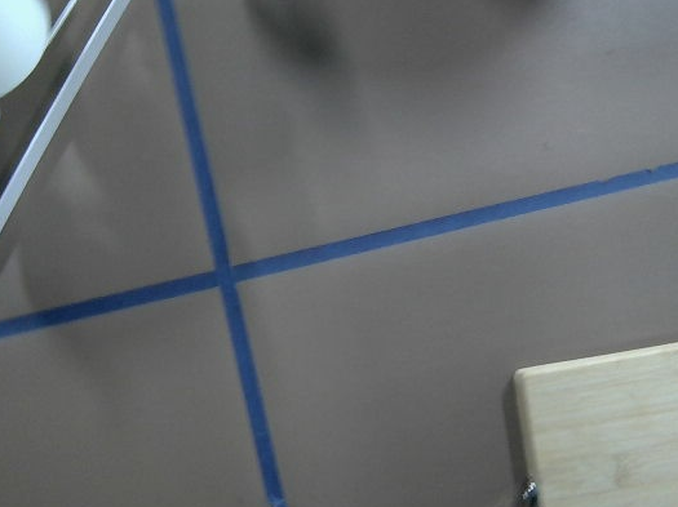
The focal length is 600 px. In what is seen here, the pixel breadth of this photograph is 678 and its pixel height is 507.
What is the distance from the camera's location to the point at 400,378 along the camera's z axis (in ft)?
1.153

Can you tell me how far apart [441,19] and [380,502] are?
293 mm

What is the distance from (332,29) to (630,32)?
18.7cm

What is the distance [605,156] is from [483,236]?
92 millimetres

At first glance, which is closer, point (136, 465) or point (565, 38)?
point (136, 465)

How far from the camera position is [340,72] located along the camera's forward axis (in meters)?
0.369

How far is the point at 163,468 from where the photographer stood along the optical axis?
342mm

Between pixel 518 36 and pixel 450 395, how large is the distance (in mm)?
225

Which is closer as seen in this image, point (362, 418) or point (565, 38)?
point (362, 418)

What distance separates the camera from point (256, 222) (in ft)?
1.175

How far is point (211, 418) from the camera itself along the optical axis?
346mm

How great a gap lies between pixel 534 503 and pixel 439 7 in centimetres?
30.4

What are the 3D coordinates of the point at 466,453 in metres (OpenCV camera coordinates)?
(0.075, 0.118, 0.348)

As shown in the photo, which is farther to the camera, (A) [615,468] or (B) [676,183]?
(B) [676,183]

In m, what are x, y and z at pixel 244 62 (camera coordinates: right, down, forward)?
(-0.056, -0.114, 0.368)

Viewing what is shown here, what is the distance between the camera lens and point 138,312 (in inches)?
13.82

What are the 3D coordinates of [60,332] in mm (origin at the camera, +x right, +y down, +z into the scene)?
(-160, 45, 348)

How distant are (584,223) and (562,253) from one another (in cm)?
2.3

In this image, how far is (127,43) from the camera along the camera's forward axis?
366 millimetres

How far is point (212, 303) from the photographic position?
35.3 cm

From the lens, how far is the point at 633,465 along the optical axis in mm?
335
